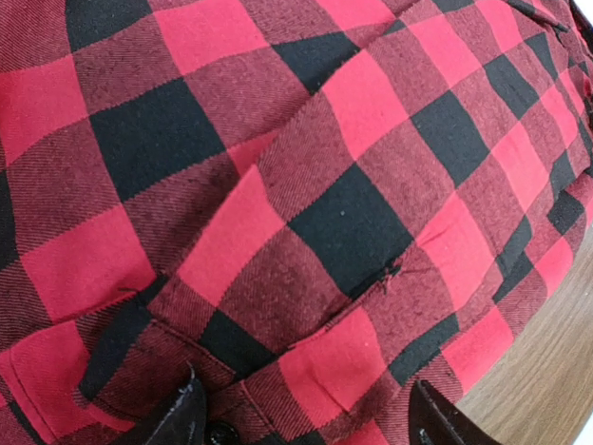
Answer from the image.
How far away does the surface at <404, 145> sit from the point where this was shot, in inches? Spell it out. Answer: Five inches
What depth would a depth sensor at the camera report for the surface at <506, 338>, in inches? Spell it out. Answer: Five inches
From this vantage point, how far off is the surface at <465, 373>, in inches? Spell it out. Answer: Four inches
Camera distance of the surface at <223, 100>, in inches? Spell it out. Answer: Four inches
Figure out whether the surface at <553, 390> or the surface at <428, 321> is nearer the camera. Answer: The surface at <428, 321>
